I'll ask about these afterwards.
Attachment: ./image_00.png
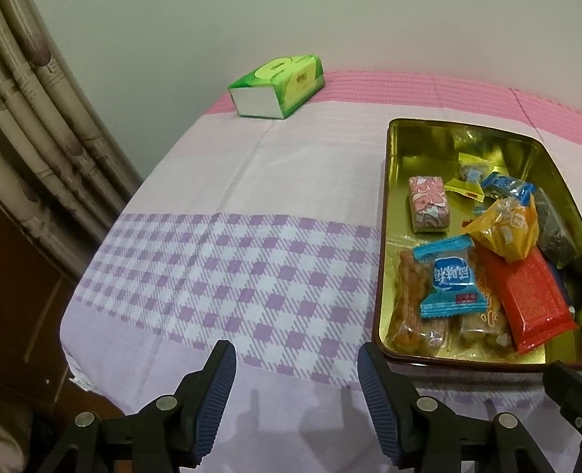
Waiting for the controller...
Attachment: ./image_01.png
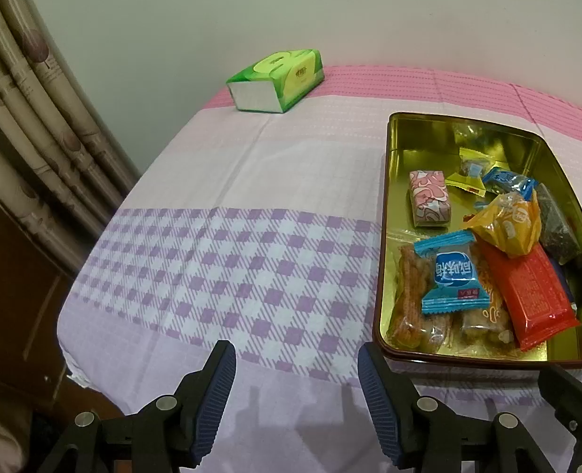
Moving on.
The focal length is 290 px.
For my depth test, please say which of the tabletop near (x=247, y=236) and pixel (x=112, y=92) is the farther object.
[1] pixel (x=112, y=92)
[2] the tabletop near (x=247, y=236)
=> [1] pixel (x=112, y=92)
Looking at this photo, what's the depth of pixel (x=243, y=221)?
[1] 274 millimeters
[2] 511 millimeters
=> [1] 274 millimeters
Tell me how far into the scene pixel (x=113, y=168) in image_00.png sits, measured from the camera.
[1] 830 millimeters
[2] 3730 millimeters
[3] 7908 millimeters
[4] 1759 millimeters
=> [1] 830 millimeters
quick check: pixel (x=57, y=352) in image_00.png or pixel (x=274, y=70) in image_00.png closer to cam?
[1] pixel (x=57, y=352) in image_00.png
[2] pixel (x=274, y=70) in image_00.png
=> [2] pixel (x=274, y=70) in image_00.png
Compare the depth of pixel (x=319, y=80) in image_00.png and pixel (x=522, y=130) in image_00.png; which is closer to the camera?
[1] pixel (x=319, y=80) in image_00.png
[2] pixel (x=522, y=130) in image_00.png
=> [2] pixel (x=522, y=130) in image_00.png
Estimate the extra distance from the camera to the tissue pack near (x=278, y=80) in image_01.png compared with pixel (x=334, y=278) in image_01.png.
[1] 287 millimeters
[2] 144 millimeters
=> [2] 144 millimeters
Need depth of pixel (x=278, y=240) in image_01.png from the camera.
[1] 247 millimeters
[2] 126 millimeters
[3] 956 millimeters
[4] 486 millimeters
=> [1] 247 millimeters
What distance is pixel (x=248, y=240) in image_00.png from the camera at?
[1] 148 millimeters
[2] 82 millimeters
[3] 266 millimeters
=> [3] 266 millimeters
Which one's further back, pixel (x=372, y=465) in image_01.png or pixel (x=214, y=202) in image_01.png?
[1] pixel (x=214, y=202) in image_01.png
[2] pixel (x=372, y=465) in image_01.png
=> [1] pixel (x=214, y=202) in image_01.png
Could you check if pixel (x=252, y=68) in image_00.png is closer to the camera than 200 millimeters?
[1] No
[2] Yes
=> [1] No
